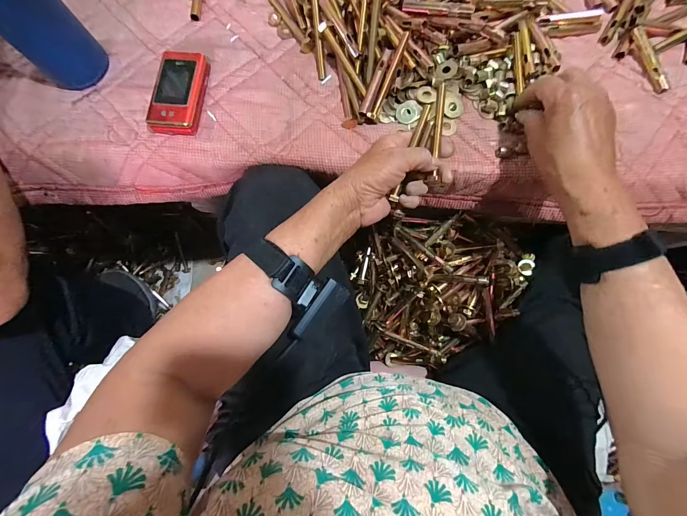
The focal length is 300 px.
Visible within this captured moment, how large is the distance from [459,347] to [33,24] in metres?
0.683

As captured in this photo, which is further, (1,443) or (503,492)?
(1,443)

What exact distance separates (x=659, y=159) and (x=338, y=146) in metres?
0.375

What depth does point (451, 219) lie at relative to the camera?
0.454 meters

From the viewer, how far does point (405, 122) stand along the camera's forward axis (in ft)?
1.213

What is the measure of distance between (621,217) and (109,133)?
554 mm

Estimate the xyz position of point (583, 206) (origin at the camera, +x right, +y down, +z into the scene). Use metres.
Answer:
(0.218, -0.047, 0.275)

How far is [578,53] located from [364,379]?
1.617ft

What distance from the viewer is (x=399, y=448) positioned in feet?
0.879

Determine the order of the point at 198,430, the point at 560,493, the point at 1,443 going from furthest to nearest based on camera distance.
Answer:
the point at 1,443, the point at 560,493, the point at 198,430

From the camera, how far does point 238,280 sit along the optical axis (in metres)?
0.272

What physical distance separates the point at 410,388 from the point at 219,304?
0.223m

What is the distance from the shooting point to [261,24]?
0.411 meters

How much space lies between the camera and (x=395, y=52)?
0.361 metres

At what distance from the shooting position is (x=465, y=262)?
1.488 ft

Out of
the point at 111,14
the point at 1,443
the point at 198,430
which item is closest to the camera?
the point at 198,430

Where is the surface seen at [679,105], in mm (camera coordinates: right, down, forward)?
(406, -185, 366)

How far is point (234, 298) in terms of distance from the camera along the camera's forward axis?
26.5 cm

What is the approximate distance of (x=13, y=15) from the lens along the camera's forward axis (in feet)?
1.031

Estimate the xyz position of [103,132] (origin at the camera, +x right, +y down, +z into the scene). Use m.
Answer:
(-0.296, -0.156, 0.375)

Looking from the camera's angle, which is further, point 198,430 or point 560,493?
point 560,493

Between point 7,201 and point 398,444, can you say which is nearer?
point 398,444

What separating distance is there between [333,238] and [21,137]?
0.426 m
